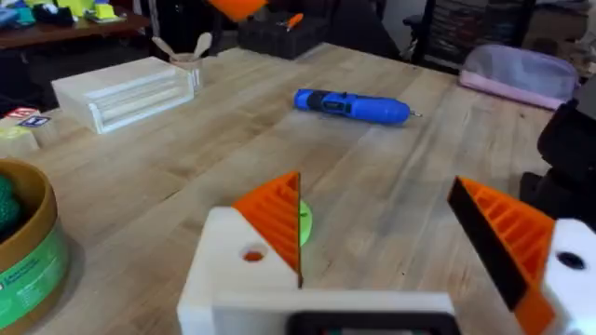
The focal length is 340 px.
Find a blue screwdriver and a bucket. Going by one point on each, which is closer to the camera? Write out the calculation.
Blue screwdriver: pixel (377, 110), depth ~ 60.4 cm
Bucket: pixel (33, 250), depth ~ 25.5 cm
Comparison: 25.5 < 60.4
Closer: bucket
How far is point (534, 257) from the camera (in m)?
0.12
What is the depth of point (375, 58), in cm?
94.6
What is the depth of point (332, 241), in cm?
39.0
